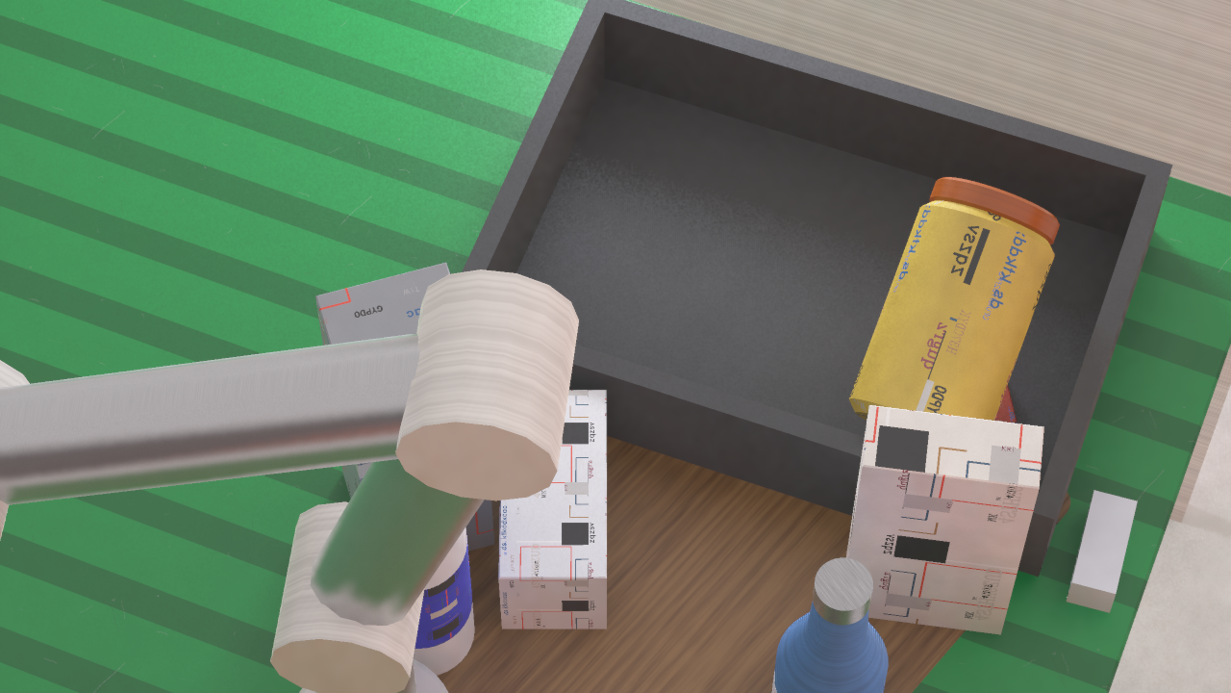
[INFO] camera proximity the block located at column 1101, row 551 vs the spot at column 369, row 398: The spot at column 369, row 398.
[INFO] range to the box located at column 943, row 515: 1.7 m.
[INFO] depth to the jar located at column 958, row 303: 1.8 m.
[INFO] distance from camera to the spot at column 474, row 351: 1.4 m.
